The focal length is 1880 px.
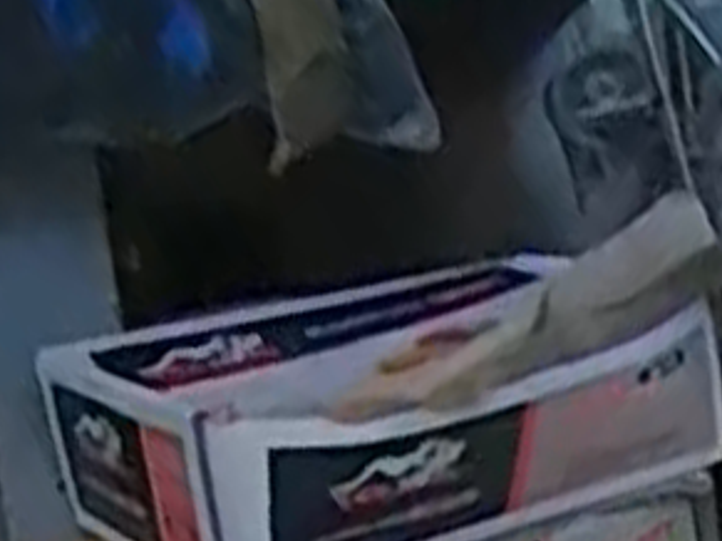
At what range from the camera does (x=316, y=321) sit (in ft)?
2.68

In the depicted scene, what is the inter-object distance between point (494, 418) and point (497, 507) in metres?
0.04

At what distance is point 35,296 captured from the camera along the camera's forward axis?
0.77 meters

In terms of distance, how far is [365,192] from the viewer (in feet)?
2.94

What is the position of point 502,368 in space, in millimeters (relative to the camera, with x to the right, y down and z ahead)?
(50, 35, 672)

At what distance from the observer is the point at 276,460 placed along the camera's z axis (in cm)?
63.9

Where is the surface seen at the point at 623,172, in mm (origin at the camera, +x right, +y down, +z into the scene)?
(113, -43, 808)

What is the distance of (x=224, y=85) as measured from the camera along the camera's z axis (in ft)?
2.41

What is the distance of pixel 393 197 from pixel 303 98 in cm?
20.8

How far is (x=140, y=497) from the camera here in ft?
2.38

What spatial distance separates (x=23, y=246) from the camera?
74.7cm

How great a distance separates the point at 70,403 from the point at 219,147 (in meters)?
0.14

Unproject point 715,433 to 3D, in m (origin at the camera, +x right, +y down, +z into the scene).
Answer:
(0.143, 0.066, 0.751)

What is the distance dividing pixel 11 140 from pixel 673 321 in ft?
0.89

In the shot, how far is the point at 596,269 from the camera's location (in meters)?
0.70

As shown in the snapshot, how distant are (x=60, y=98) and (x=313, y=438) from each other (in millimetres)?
234

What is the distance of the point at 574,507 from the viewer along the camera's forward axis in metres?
0.71
